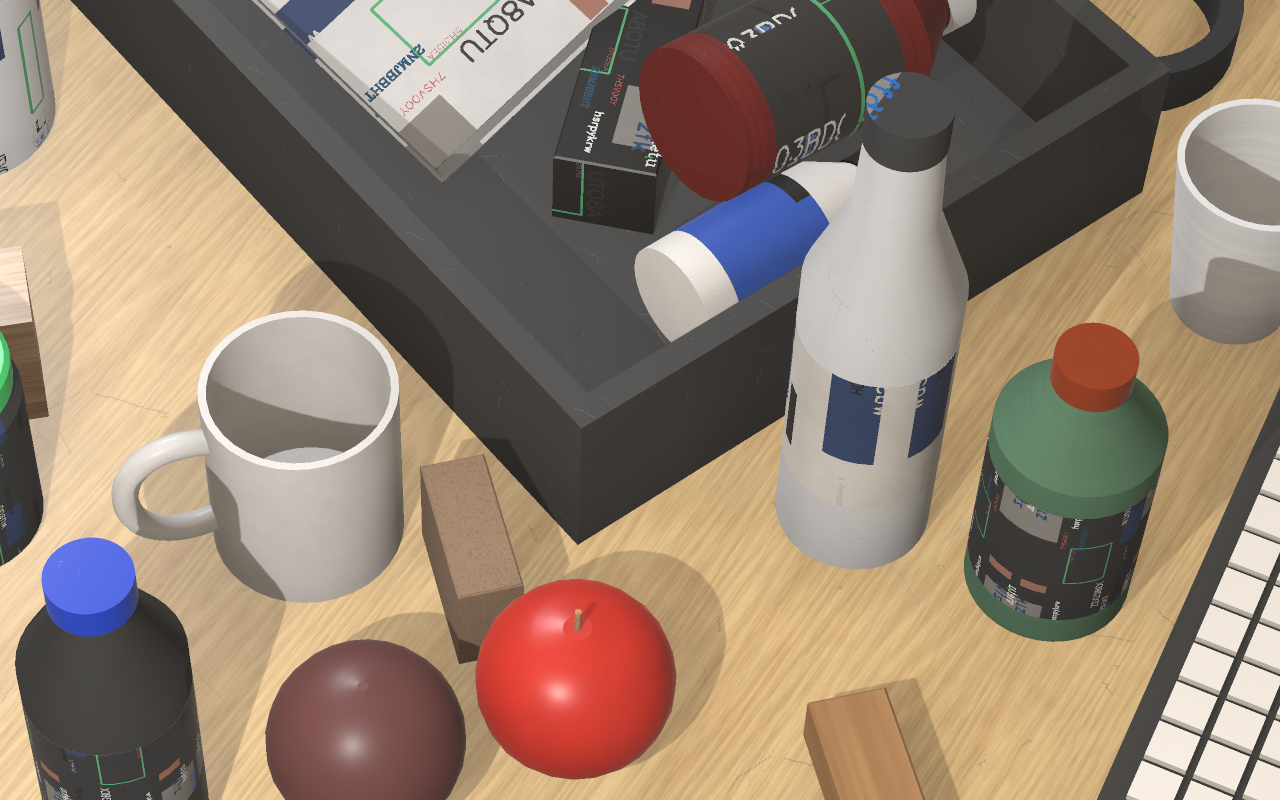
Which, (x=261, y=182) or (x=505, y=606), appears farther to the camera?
(x=261, y=182)

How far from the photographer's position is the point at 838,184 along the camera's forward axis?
1333mm

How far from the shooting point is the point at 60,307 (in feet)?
4.413

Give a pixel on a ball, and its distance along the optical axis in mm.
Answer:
[365,727], 1151 mm

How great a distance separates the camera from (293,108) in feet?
4.311

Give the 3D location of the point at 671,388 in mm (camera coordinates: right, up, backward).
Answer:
(12, 4, -1248)

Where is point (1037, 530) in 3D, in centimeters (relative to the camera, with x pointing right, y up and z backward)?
(14.4, -4.7, -121.2)

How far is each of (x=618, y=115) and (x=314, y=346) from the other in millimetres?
186

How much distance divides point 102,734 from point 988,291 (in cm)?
44.4

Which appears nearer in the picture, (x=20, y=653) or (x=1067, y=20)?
(x=20, y=653)

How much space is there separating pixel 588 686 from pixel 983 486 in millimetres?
171

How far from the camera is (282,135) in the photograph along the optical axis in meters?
1.322

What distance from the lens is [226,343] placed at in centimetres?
122.9

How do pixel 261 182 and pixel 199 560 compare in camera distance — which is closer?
pixel 199 560

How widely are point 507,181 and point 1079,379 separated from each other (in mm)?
315

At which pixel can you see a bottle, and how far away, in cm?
[876, 342], 117.0 cm

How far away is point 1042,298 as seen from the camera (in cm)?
136.6

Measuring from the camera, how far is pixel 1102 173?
1.366 metres

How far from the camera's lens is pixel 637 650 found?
118.2 cm
